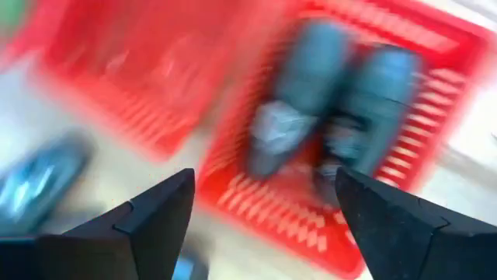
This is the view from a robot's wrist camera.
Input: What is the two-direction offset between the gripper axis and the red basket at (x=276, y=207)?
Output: 1.0 cm to the right, then 5.2 cm down
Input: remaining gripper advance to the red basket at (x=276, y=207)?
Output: 5.5 cm
